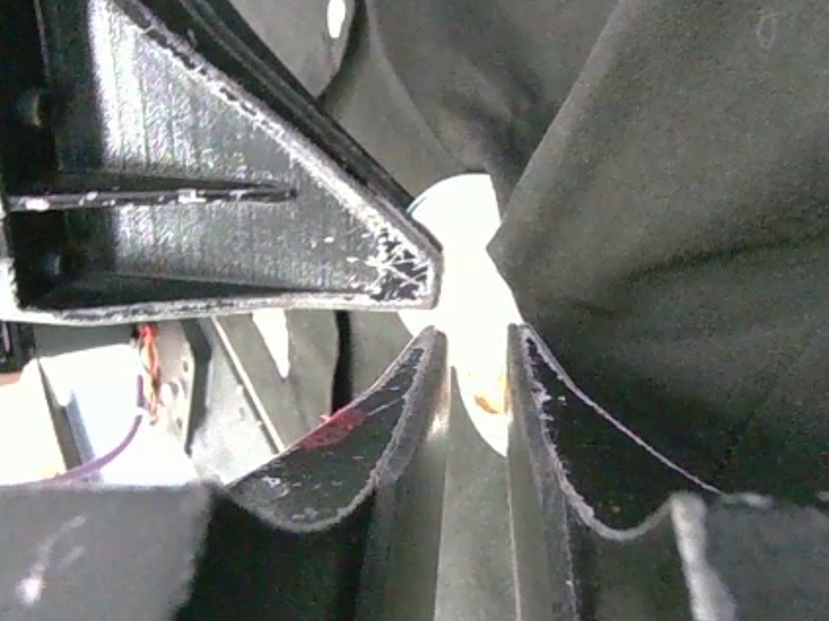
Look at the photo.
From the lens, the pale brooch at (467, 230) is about 16 centimeters away.
